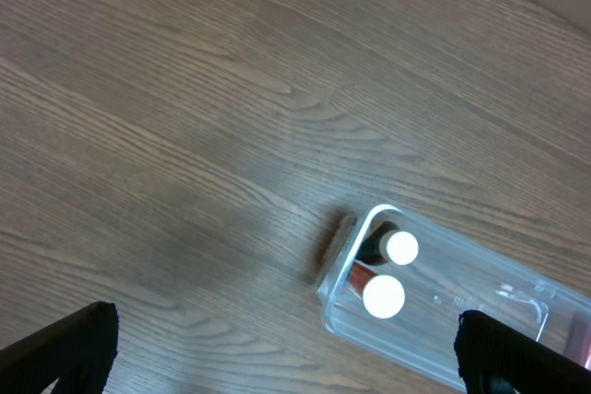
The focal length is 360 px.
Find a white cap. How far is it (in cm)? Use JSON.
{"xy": [383, 291], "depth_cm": 28.4}
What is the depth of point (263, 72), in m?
0.418
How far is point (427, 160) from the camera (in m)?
0.440
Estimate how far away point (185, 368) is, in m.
0.400
